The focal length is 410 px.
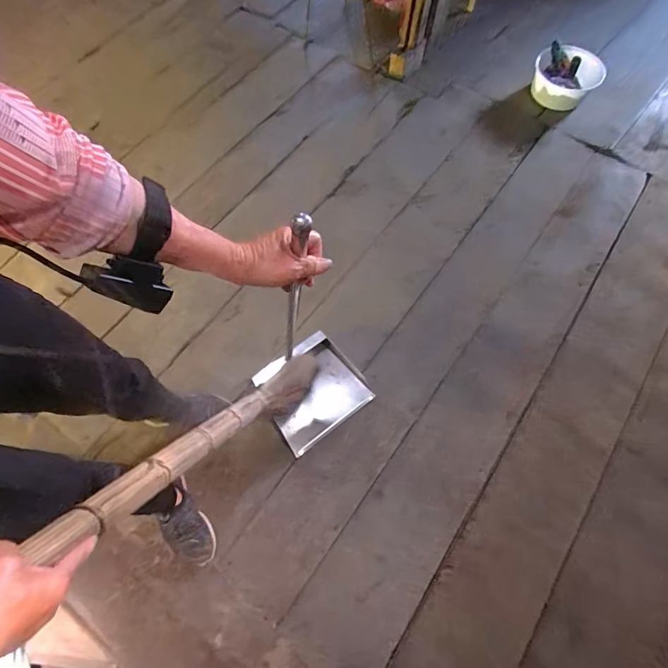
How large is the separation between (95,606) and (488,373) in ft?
3.610

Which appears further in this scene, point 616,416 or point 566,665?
point 616,416

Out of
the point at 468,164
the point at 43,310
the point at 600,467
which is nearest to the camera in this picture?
the point at 43,310

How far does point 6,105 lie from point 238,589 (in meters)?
0.981

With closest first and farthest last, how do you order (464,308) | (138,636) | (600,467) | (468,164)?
(138,636)
(600,467)
(464,308)
(468,164)

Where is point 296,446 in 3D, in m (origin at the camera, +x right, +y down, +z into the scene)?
(-0.094, 0.285, 1.044)

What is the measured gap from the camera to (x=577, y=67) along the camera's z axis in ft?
4.800

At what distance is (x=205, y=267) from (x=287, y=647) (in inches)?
34.58

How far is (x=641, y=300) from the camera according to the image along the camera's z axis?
3.974ft

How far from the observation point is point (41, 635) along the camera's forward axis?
756mm

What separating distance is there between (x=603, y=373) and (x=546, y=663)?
27.77 inches

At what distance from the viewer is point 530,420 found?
1067 mm

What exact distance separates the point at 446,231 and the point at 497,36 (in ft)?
3.936

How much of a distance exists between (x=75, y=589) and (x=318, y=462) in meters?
0.609

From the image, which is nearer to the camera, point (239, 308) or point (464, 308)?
point (239, 308)

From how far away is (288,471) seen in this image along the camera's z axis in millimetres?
1018

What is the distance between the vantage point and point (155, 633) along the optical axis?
88.7 cm

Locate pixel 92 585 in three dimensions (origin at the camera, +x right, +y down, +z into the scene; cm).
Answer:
(-54.3, 56.5, 92.7)

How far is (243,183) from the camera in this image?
1.767m

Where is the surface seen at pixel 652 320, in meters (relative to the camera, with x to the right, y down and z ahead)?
(0.908, -0.039, 1.175)

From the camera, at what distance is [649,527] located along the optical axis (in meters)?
0.931

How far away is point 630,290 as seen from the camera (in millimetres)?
1226

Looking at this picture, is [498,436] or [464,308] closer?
[498,436]
